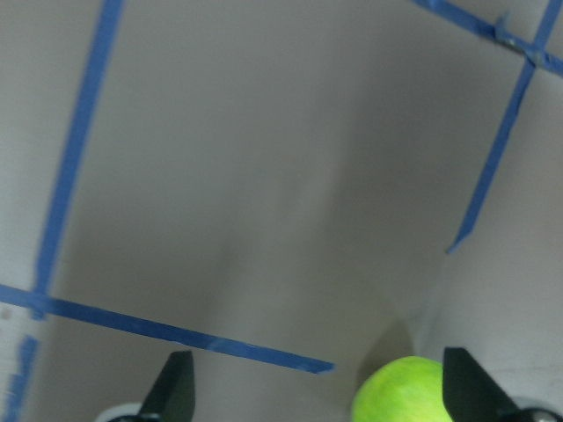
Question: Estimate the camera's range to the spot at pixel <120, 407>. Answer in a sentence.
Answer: I'd say 25.3 centimetres.

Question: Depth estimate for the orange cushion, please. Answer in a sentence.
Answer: I don't see the orange cushion anywhere in the frame.

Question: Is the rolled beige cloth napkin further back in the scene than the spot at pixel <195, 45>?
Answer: I can't see the rolled beige cloth napkin here.

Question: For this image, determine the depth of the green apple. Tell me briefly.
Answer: Around 25.8 centimetres.

